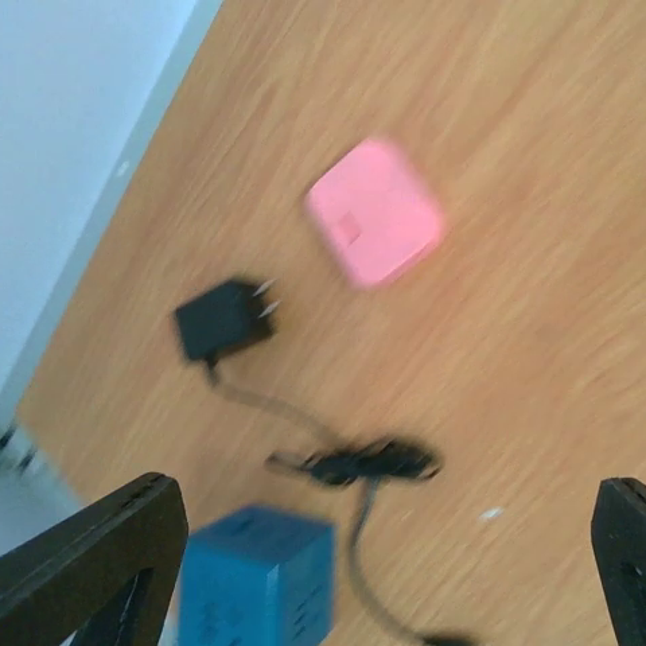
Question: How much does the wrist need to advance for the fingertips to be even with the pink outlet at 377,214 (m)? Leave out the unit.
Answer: 0.187

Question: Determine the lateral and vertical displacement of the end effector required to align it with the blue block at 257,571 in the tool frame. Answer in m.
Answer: 0.060 to the left, 0.133 down

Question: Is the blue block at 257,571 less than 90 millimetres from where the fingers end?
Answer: no

